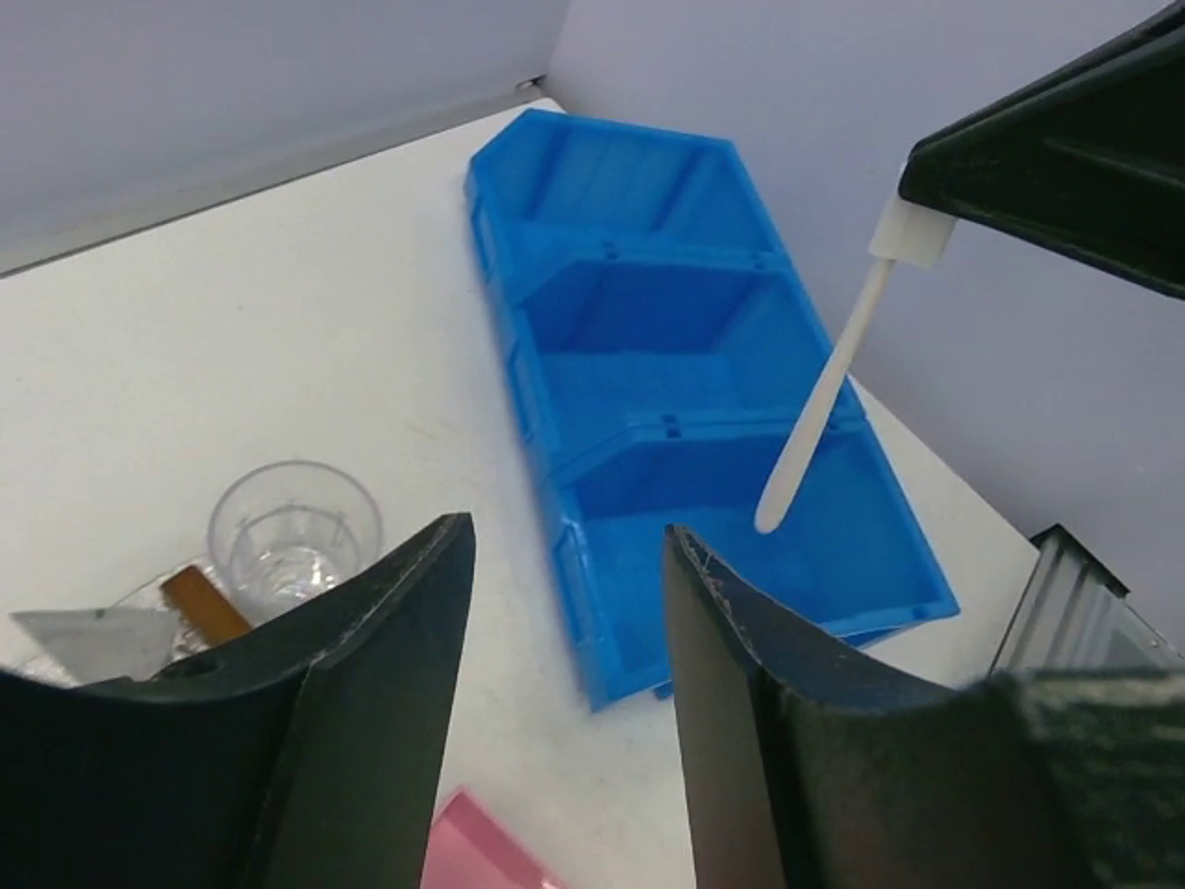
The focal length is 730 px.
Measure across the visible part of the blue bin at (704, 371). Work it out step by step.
True size ≈ 25.0 cm
Edge pixels: (518, 425), (827, 341)
Size in pixels = √((827 − 518)² + (425 − 341)²) = 320 px
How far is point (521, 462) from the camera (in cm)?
54.9
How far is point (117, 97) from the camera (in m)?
0.49
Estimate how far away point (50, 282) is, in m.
0.49
